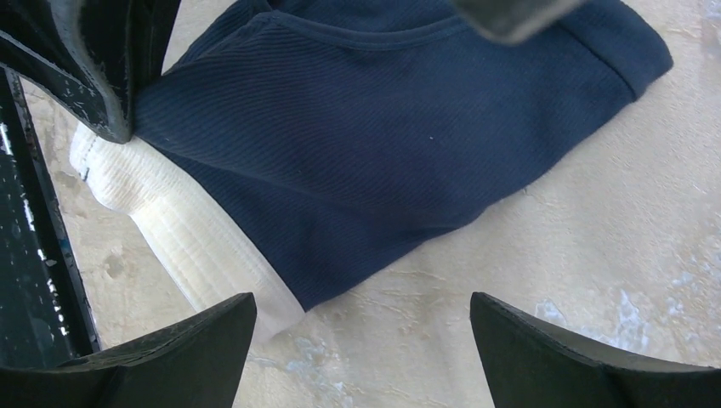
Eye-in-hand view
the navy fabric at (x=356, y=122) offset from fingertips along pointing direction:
2.7 inches
